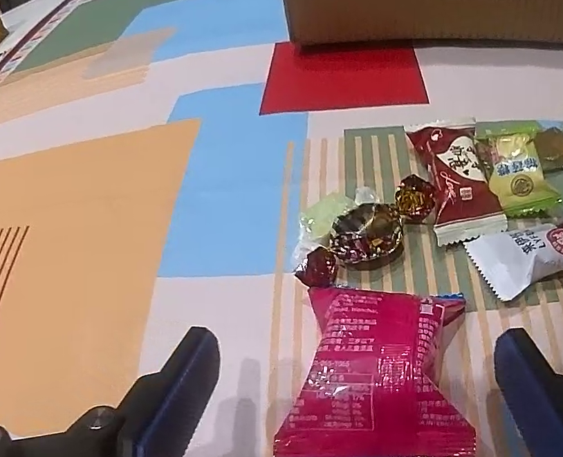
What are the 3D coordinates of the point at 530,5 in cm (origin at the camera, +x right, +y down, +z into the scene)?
(15.1, -14.3, 20.7)

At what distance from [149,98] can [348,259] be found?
0.638ft

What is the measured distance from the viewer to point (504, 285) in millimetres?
135

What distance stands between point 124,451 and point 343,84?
22.3 centimetres

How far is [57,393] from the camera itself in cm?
15.6

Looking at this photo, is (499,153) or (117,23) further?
(117,23)

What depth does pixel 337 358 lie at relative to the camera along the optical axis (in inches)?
4.41

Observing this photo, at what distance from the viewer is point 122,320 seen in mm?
172

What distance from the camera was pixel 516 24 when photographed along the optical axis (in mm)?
221

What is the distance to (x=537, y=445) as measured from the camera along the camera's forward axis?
2.85 inches

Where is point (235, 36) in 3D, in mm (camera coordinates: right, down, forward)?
(-40, -147, 307)

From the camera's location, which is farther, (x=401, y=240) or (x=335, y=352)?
(x=401, y=240)

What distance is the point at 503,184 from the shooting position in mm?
155

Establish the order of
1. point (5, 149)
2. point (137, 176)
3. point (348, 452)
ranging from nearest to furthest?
point (348, 452), point (137, 176), point (5, 149)

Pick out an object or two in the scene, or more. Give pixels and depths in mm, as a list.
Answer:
- yellow-green pouch (520, 171): 151 mm
- flat pink packet (376, 379): 105 mm
- maroon-and-white pouch (454, 182): 157 mm
- small olive packet (561, 151): 166 mm

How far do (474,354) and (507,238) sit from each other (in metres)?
0.046

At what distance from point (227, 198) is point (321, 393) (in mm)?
115

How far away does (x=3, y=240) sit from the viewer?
0.736 ft
